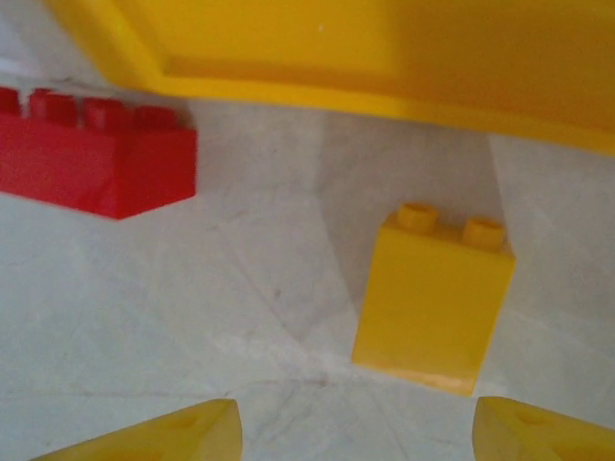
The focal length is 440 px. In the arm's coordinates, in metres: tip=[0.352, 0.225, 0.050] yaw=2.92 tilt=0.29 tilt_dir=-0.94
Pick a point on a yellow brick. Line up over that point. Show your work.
Yellow brick: at (434, 300)
Where the gripper would land: (372, 372)
Offset right in the picture: about 0.015 m
Offset up in the picture: about 0.022 m
Picture right, in the arm's axes = (cos(yaw), sin(yaw)) = (cos(2.92), sin(2.92)) = (-0.976, 0.220)
Picture up, in the arm's axes = (-sin(yaw), cos(yaw)) = (-0.220, -0.976)
Move = offset right * picture right + offset up * picture up = 0.015 * (-0.976, 0.220) + 0.022 * (-0.220, -0.976) = (-0.019, -0.018) m
Target = tip + move = (0.352, 0.225) + (-0.019, -0.018) = (0.333, 0.207) m
Distance to move = sqrt((-0.019)^2 + (-0.018)^2) = 0.026 m
Lined up already (within 0.02 m)? 0.026 >= 0.02, so no
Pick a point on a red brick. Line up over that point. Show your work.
Red brick: at (94, 156)
Where the gripper would land: (372, 372)
Offset right in the picture: about -0.059 m
Offset up in the picture: about 0.055 m
Picture right, in the arm's axes = (cos(yaw), sin(yaw)) = (cos(2.92), sin(2.92)) = (-0.976, 0.220)
Picture up, in the arm's axes = (-sin(yaw), cos(yaw)) = (-0.220, -0.976)
Move = offset right * picture right + offset up * picture up = -0.059 * (-0.976, 0.220) + 0.055 * (-0.220, -0.976) = (0.045, -0.067) m
Target = tip + move = (0.352, 0.225) + (0.045, -0.067) = (0.397, 0.158) m
Distance to move = sqrt(0.045^2 + (-0.067)^2) = 0.081 m
Lined up already (within 0.02 m)? 0.081 >= 0.02, so no
